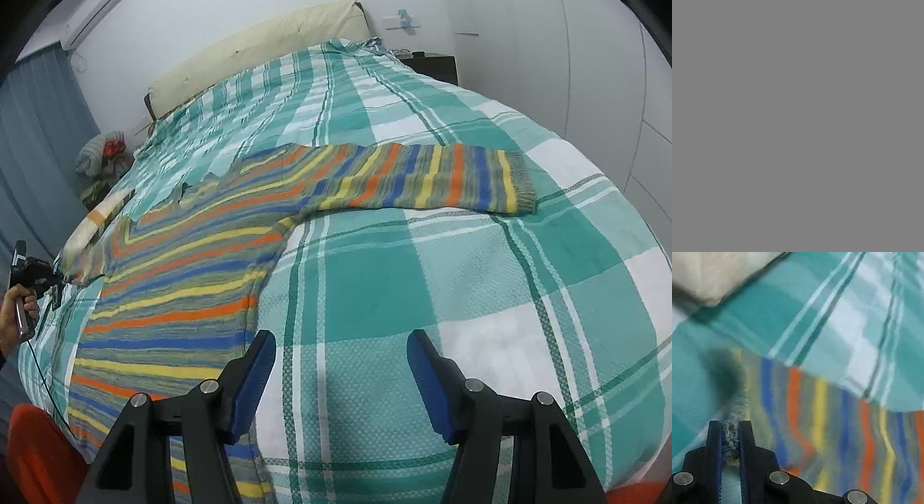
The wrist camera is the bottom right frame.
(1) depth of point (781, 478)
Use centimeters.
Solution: 7.4 cm
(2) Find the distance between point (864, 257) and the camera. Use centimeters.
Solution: 43.8 cm
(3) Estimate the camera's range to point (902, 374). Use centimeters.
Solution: 29.9 cm
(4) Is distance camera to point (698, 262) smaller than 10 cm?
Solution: nope
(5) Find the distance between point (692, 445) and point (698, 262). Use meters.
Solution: 0.139 m
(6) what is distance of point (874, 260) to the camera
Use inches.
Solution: 18.1 in
